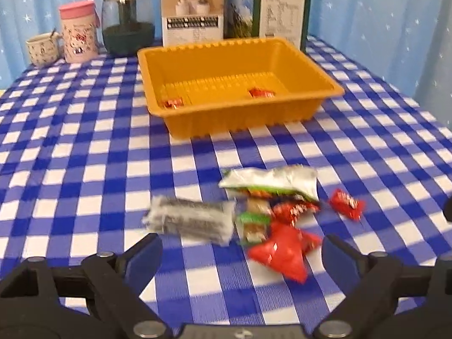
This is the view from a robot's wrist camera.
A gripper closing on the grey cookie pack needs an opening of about 1.5 in.
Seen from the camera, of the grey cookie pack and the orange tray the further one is the orange tray.
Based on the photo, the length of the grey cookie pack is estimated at 3.4 in.
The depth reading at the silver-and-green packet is 13.2 in.
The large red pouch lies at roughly 9.9 in from the camera.
